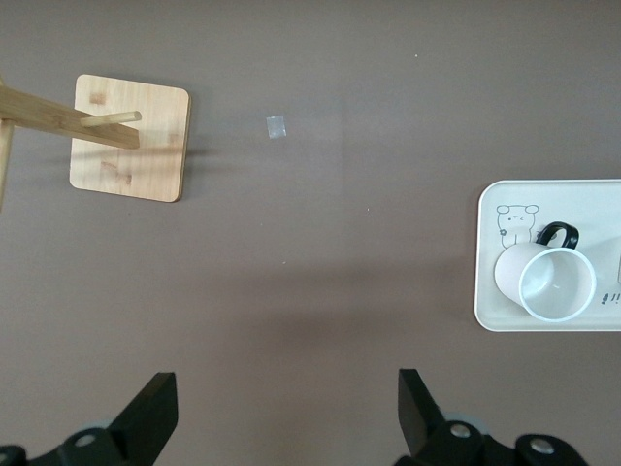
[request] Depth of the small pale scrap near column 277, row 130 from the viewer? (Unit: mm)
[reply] 531
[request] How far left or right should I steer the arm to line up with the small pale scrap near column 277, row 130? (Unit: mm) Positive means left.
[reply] 42
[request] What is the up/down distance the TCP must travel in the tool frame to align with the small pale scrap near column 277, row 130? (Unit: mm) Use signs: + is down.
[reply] -180
